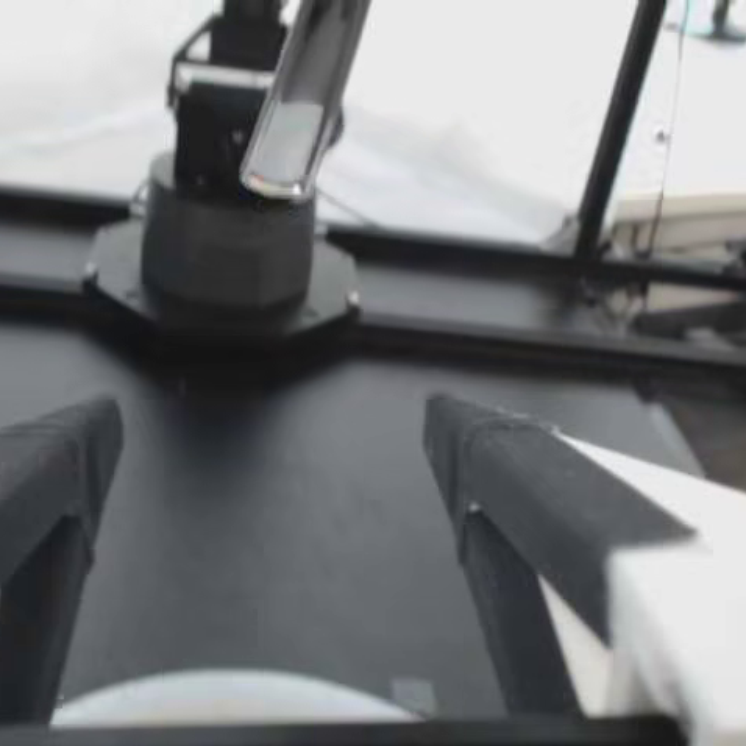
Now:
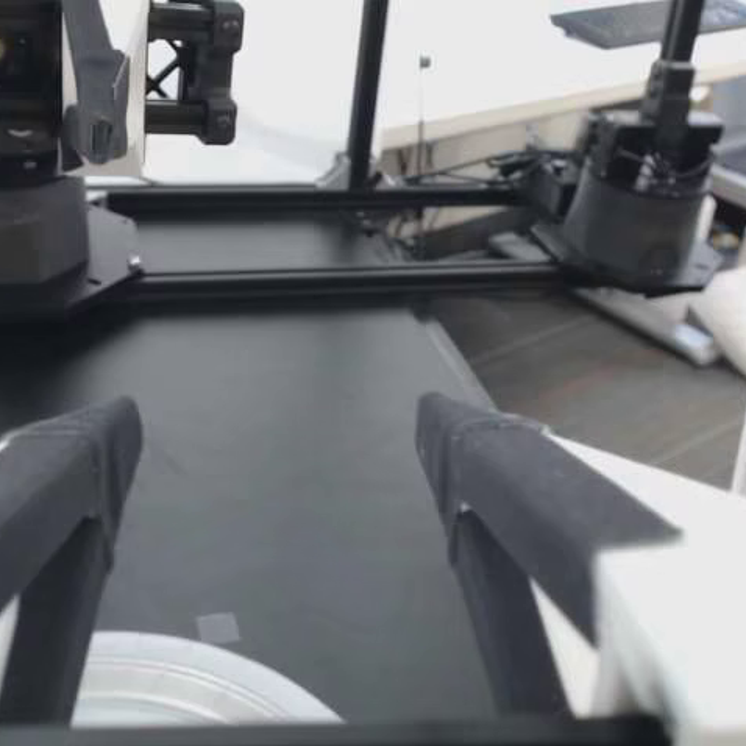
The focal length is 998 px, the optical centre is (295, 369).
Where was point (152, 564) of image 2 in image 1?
[341, 613]
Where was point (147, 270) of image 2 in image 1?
[364, 311]
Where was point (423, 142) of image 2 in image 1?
[661, 217]
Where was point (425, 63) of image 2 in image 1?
[662, 137]
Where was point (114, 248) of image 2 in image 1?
[333, 284]
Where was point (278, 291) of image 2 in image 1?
[493, 349]
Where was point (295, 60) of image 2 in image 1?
[532, 118]
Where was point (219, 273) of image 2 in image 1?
[434, 323]
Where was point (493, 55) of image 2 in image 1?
[737, 135]
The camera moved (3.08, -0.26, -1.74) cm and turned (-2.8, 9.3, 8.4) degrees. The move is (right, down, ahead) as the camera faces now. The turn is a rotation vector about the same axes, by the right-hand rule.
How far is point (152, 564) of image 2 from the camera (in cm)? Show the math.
In image 1: (341, 613)
Lens distortion: small
Corrected for the turn = (341, 613) rotated by (2.8, -9.3, -8.4) degrees = (211, 565)
Shift in x = 211 - 152 = 59 px
Pixels from centre = 211 - 295 = -84 px
Depth = (focal length * move right - pixels from centre * move ahead) / shift = (998 * 3.08 - (-84) * (-1.74)) / 59 = (3073.84 - 146.16) / 59 = 2927.68 / 59 = 49.6 cm
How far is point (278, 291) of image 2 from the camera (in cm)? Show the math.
In image 1: (493, 349)
Lens distortion: small
Corrected for the turn = (493, 349) rotated by (2.8, -9.3, -8.4) degrees = (321, 284)
Shift in x = 321 - 278 = 43 px
Pixels from centre = 321 - 295 = 26 px
Depth = (focal length * move right - pixels from centre * move ahead) / shift = (998 * 3.08 - 26 * (-1.74)) / 43 = (3073.84 - (-45.24)) / 43 = 3119.08 / 43 = 72.5 cm
